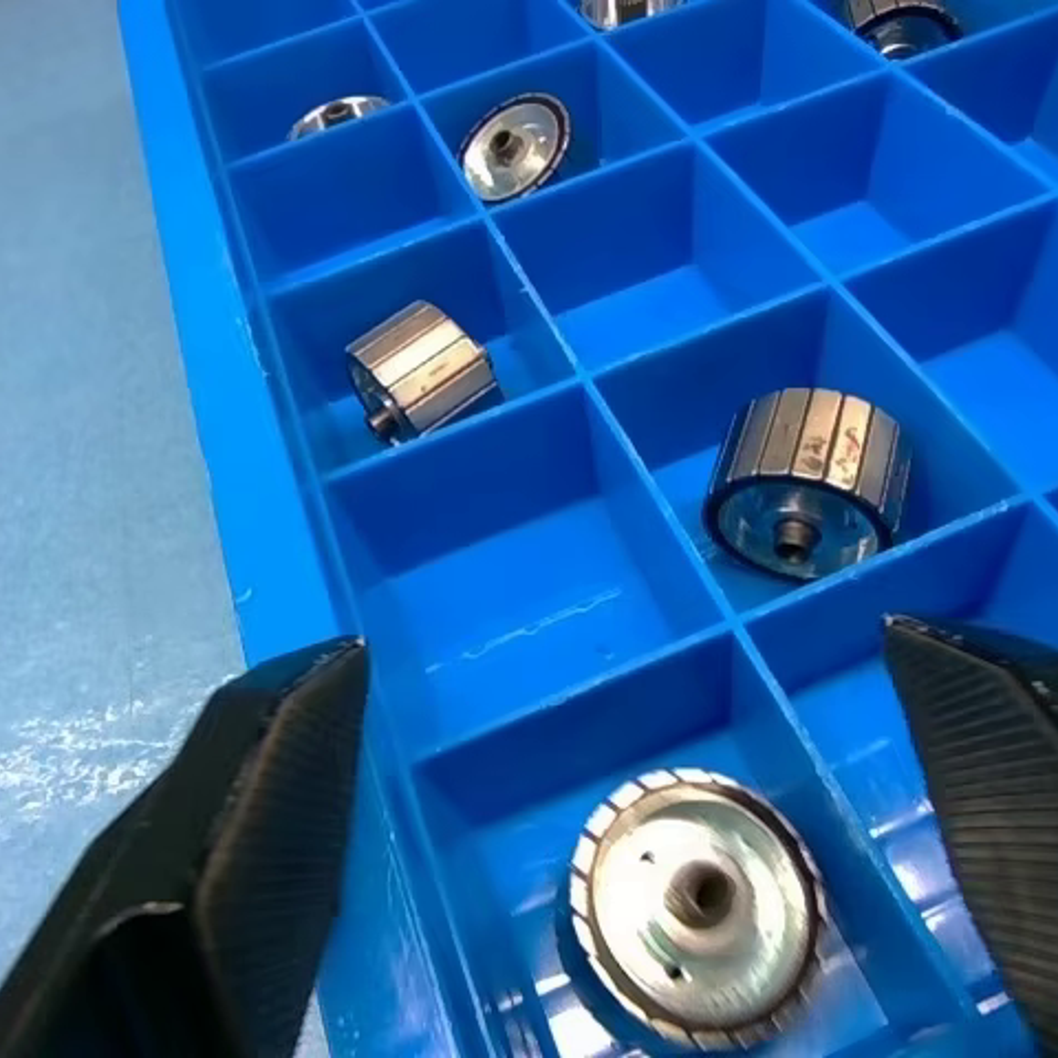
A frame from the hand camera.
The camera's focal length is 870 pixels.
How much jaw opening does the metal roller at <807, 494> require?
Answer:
1.3 inches
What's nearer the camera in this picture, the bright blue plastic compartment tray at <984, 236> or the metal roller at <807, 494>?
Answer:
The metal roller
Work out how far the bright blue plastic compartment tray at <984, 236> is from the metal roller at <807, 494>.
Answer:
3.0 inches
